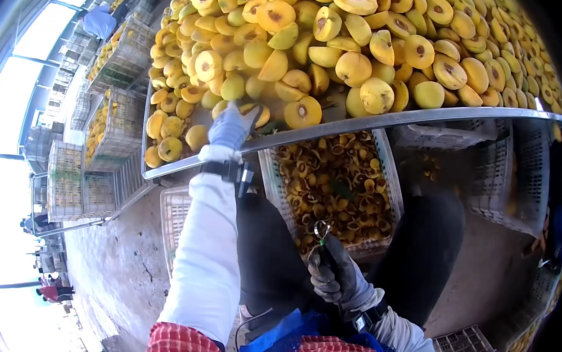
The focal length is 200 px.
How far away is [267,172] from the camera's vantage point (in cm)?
58.0

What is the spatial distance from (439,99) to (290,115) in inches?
11.72

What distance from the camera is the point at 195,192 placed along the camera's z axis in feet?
0.975

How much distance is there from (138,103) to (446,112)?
1.364 meters

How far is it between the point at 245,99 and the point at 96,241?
2.644 metres

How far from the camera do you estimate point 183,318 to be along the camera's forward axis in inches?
6.67

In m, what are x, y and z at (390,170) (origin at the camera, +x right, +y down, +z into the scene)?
(0.276, -0.017, 0.463)

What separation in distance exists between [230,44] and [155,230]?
4.101 ft

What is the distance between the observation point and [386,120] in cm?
30.7

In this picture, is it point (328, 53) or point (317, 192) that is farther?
point (317, 192)

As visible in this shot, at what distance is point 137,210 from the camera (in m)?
1.198

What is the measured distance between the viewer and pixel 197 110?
1.730 feet

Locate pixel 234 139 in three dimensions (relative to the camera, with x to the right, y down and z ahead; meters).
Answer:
(-0.077, -0.062, 0.333)

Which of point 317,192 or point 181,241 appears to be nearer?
point 181,241

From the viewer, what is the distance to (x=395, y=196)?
45.0 cm

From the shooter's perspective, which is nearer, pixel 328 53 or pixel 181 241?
pixel 181 241

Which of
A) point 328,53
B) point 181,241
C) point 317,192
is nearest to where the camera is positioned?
point 181,241

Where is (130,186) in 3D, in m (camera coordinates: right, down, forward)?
(-0.941, 0.050, 1.024)

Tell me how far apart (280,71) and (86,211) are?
1.402 metres

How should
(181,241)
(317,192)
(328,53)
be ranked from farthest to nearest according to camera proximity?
(317,192) → (328,53) → (181,241)

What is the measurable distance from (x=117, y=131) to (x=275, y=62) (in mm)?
945

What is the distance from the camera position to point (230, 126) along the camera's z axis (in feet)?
1.107

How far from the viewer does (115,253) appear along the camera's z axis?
1.387 meters
